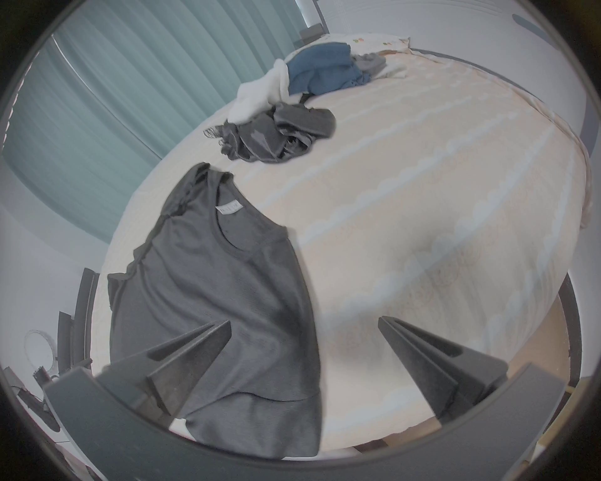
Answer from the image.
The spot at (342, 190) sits 16.0 cm from the camera.
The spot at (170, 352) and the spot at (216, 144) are 51.4 cm apart.
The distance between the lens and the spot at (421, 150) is 14.3 cm.
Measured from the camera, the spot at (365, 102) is 22.6 cm away.
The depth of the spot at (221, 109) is 78.2 cm.
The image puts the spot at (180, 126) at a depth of 100.9 cm.
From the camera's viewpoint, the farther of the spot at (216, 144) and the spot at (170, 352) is the spot at (216, 144).
